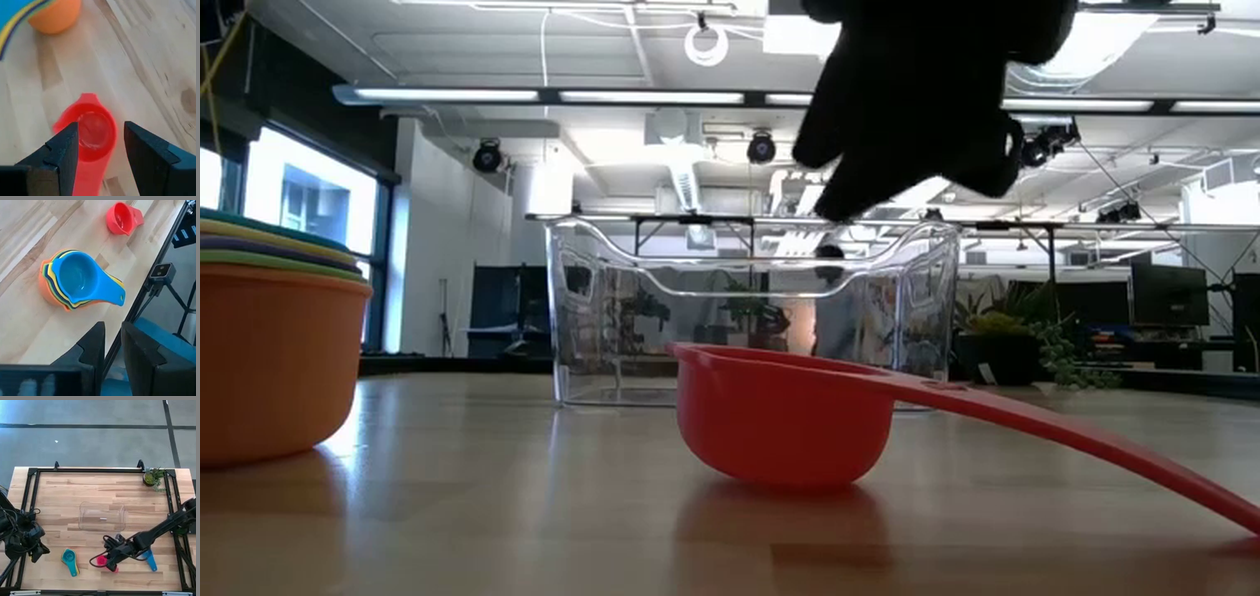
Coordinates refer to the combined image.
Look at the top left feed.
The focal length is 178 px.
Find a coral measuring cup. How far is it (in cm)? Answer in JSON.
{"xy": [91, 133], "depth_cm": 18.7}
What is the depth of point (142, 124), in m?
0.184
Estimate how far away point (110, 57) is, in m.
0.213
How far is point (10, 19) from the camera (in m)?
0.193
